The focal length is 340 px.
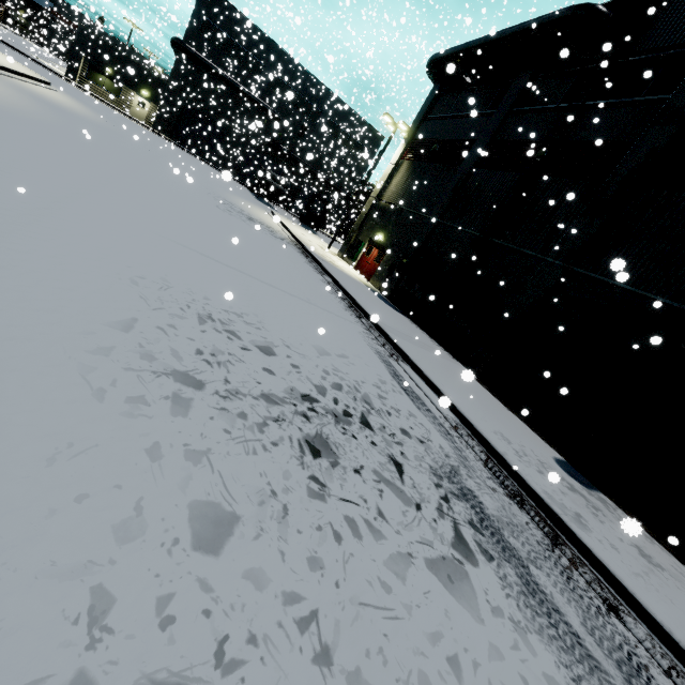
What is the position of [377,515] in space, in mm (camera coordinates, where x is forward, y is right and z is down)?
(3705, 376, 1870)

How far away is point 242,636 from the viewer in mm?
2100

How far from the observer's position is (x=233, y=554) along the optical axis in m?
2.50

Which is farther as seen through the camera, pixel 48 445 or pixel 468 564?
pixel 468 564

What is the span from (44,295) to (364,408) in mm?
4548

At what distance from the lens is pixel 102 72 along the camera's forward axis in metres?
35.3

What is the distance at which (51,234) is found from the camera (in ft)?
17.0

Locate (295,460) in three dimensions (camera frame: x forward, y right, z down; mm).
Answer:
(3750, -510, 1295)

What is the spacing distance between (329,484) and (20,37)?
339 feet

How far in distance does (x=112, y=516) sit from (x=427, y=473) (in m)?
4.05

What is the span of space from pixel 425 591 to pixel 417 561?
292 millimetres

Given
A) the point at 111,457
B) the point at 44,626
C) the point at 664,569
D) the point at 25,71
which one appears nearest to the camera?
the point at 44,626

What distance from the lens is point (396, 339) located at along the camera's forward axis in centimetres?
1082

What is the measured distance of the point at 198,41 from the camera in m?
36.5

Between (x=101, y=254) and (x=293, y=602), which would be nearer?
(x=293, y=602)

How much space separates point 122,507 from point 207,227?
1078cm

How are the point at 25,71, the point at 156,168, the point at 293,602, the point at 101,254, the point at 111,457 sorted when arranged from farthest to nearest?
the point at 25,71 > the point at 156,168 > the point at 101,254 > the point at 111,457 > the point at 293,602

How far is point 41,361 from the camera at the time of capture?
120 inches

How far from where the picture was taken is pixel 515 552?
14.9 ft

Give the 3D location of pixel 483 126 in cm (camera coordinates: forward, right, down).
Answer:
(1791, 736, -1128)

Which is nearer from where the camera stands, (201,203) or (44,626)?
(44,626)

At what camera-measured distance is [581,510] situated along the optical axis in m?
6.61

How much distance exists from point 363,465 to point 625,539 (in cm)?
597
